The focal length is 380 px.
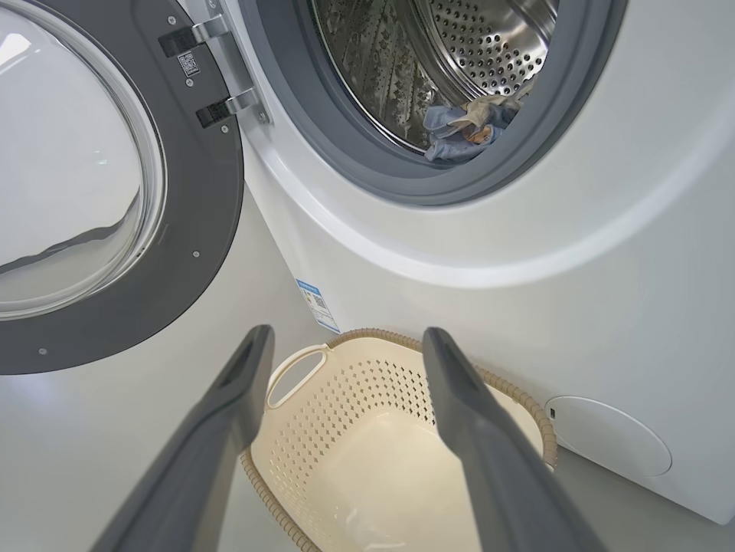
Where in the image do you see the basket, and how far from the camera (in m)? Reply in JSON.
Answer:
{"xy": [375, 429], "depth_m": 0.496}

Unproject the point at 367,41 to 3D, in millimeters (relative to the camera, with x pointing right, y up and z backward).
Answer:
(1, 301, -473)

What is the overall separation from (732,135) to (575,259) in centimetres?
10.4

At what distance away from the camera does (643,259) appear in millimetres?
221

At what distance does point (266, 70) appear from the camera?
14.67 inches

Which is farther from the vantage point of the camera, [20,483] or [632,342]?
[20,483]

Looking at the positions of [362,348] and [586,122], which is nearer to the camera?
[586,122]

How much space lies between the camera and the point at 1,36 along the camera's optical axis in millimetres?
267

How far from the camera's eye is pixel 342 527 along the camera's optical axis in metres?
0.409

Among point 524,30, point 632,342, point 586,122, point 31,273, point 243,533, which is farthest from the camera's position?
point 524,30

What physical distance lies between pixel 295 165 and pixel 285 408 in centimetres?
28.8

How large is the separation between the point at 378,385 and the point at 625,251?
1.100 feet

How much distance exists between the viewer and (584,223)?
245 millimetres

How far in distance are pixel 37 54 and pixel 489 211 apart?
0.397 m

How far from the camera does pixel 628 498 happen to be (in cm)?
35.1

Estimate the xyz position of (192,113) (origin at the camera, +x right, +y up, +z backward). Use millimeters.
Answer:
(-186, 174, -379)

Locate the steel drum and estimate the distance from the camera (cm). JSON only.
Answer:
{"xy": [490, 46], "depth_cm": 52.6}

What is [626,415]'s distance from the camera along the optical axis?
300 millimetres

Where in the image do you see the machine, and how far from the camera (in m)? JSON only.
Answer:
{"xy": [651, 231], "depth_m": 0.209}

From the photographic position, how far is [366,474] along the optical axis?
17.92 inches
